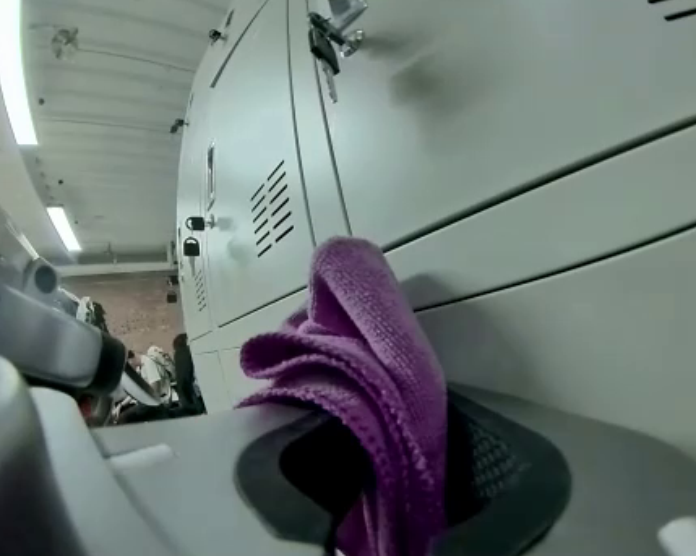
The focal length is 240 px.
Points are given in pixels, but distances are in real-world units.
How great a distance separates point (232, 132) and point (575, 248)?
0.361m

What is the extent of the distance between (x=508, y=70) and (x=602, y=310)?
0.325 feet

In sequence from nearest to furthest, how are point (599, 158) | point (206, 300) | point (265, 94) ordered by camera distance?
point (599, 158) < point (265, 94) < point (206, 300)

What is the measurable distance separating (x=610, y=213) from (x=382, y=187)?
97 mm

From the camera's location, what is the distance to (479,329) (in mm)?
85

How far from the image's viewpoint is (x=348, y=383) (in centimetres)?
7.6

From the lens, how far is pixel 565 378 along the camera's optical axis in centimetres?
6.2

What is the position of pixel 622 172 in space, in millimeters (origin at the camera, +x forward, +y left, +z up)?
(42, -84, 33)

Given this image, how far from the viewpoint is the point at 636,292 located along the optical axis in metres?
0.043

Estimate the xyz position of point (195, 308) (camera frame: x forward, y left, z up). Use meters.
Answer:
(0.465, 0.298, -0.061)

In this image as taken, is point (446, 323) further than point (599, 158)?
Yes

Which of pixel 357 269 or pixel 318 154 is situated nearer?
pixel 357 269

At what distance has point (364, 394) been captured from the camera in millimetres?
73

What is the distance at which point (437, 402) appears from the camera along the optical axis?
0.241ft

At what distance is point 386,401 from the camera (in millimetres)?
70

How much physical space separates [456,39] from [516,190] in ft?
0.268

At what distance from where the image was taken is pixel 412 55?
0.095m

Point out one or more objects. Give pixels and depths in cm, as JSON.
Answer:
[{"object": "door", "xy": [594, 80], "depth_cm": 4.1}, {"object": "cloth", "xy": [367, 388], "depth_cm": 7.3}]
